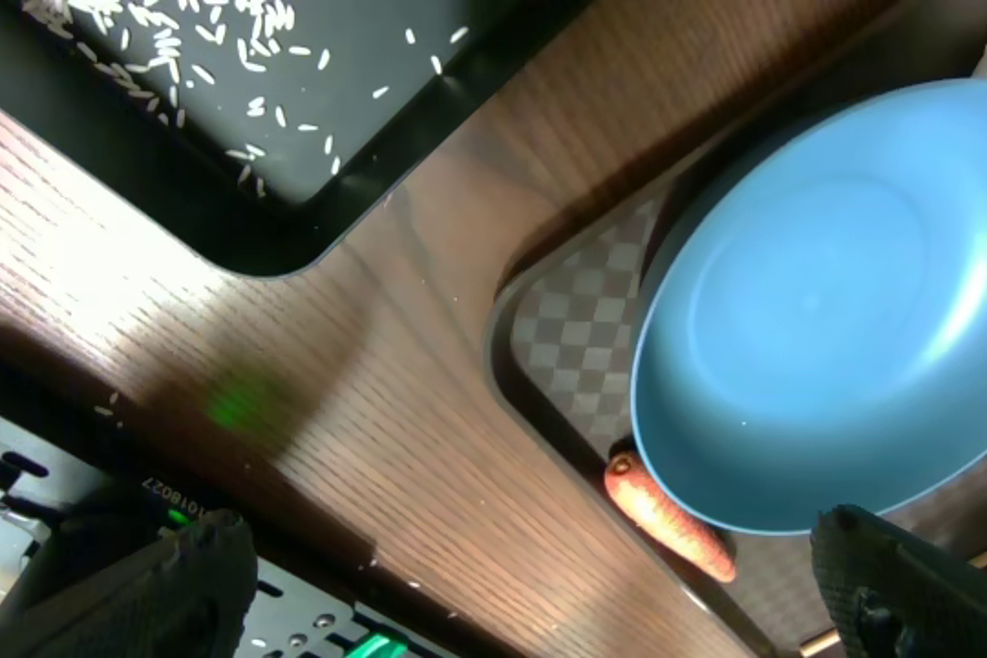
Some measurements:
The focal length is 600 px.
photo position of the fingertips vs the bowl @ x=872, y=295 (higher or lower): Lower.
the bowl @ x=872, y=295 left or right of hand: Right.
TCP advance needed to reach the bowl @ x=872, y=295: 7.1 inches.
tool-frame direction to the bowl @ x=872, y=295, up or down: Down.
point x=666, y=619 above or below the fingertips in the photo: Below.
